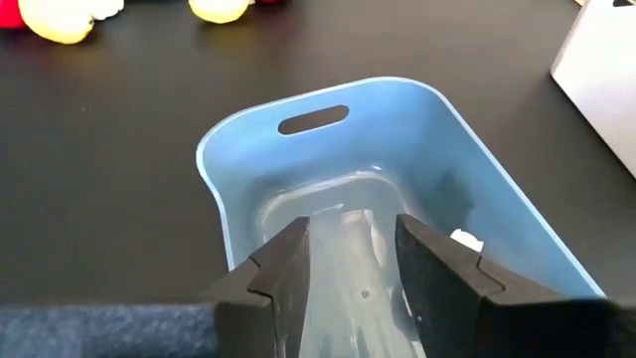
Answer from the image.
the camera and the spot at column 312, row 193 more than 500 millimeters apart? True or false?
false
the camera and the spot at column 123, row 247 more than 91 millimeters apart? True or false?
true
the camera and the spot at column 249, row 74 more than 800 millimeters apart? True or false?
false
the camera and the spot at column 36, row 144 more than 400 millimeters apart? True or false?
false
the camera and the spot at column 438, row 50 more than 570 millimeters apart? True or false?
false
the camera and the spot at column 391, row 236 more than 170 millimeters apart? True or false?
true
